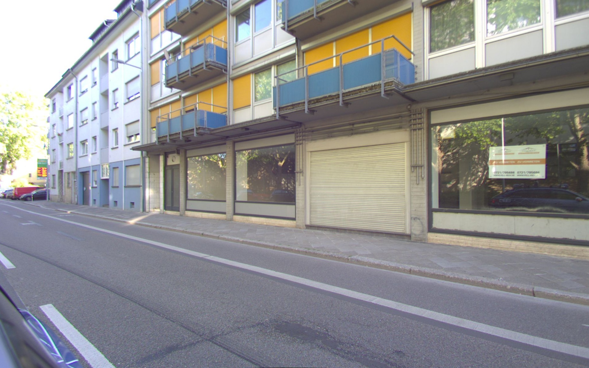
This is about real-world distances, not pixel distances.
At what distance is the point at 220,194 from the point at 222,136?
528 cm

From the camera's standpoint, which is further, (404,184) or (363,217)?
(363,217)

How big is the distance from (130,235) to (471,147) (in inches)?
508

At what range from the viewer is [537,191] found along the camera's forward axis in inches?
678

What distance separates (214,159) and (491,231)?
1283 cm

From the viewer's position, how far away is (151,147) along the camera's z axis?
16.4 metres

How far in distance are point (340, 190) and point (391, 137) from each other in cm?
219

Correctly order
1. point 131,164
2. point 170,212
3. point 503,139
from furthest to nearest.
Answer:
point 131,164, point 170,212, point 503,139

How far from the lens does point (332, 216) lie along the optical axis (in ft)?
32.1

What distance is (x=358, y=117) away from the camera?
29.7 feet

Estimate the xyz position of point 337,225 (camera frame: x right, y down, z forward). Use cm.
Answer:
(151, 131, 967)

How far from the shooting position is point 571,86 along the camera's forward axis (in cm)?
602

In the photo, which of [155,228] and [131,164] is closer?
[155,228]

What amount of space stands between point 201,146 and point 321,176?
23.6ft

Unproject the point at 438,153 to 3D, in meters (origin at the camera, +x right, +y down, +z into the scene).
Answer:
(3.99, -0.78, 8.20)

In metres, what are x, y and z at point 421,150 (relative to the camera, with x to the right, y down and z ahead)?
(3.37, -0.82, 7.86)

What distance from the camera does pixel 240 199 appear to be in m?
13.3

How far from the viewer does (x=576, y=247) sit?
5.99 meters

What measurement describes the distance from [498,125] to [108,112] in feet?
88.7

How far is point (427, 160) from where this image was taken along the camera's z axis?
778cm

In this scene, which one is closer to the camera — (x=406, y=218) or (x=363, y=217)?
(x=406, y=218)

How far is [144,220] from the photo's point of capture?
14.8m

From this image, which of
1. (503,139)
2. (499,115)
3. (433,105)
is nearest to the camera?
(499,115)
